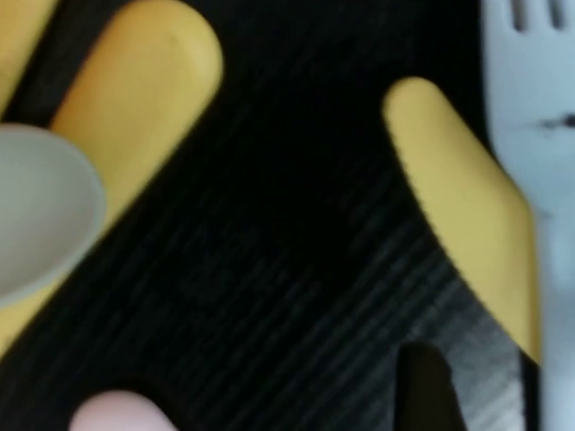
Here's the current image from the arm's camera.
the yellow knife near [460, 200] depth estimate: 129mm.
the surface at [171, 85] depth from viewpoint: 125mm.
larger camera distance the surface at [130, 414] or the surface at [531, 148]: The surface at [130, 414].
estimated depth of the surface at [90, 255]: 137mm.
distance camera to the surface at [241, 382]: 143mm.
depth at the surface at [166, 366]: 143mm.
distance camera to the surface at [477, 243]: 131mm.
